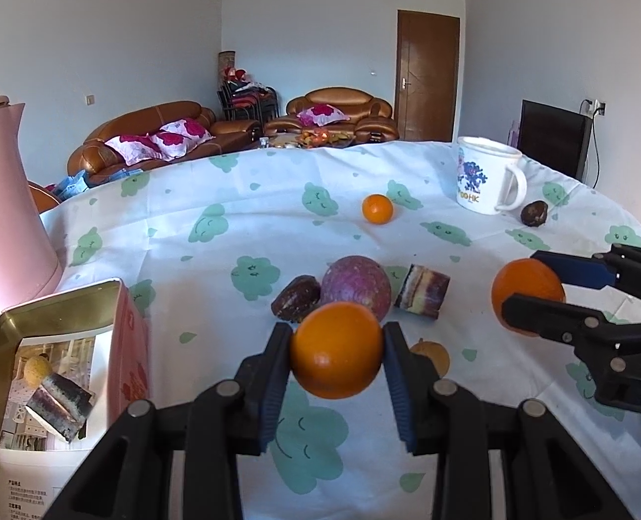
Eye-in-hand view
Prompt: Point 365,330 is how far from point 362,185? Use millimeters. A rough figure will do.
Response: 339 millimetres

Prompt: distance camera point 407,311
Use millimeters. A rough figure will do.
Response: 225 millimetres

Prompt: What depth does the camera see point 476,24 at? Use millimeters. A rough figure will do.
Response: 2555 millimetres

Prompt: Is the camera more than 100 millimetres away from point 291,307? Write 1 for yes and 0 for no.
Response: 1

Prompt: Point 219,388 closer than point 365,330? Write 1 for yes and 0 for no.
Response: 1

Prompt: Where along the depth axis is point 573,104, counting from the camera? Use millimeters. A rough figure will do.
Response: 1352 millimetres

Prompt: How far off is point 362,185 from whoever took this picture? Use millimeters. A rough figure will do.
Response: 417 millimetres

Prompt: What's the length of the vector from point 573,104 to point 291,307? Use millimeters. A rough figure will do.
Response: 2401 millimetres

